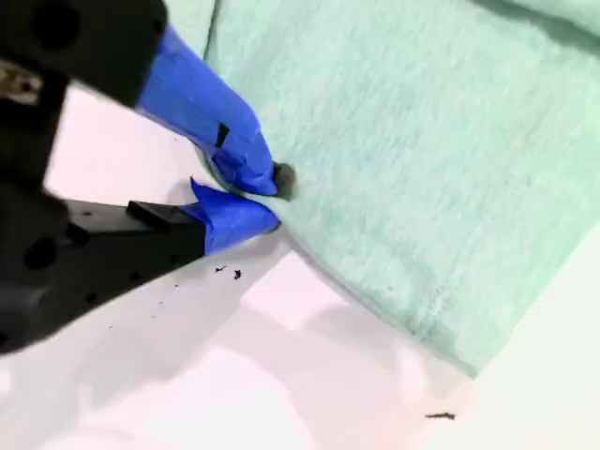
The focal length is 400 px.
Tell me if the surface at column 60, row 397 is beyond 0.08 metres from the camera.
Yes.
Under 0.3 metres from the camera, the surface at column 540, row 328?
Yes.
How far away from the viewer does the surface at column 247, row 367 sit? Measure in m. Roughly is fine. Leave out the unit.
0.14
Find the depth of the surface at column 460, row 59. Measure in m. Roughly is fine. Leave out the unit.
0.14
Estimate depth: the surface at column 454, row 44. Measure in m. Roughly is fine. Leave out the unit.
0.14
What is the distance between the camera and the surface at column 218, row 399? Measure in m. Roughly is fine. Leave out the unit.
0.14
